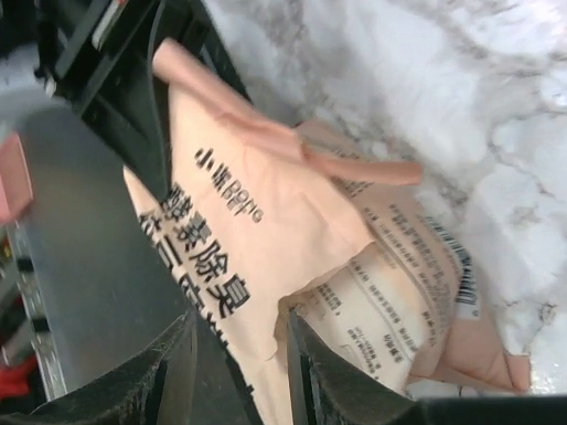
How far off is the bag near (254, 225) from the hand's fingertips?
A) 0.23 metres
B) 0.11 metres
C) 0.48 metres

B) 0.11 metres

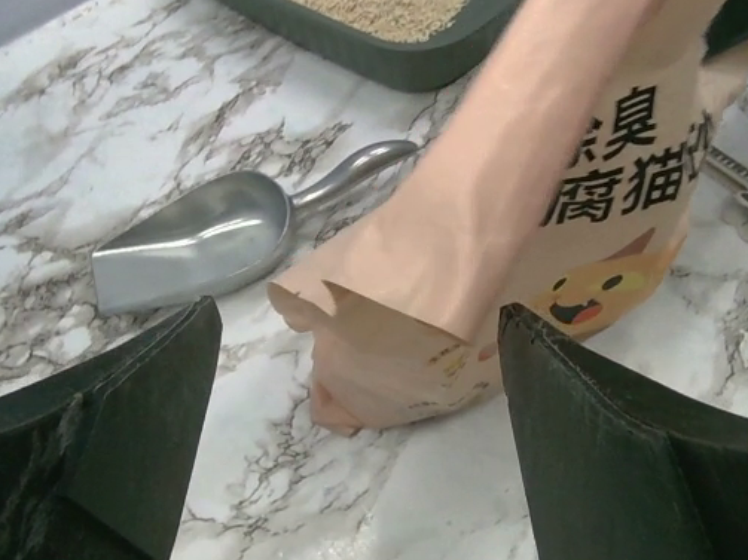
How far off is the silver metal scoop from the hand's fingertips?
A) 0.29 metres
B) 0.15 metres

A) 0.29 metres

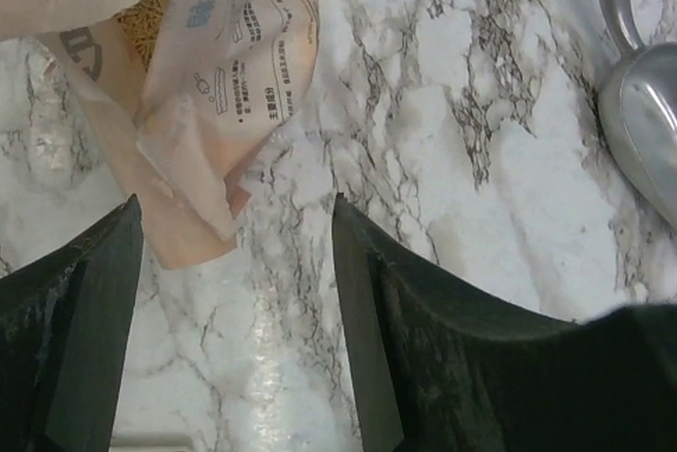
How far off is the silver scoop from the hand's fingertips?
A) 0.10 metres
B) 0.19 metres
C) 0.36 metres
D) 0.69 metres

C) 0.36 metres

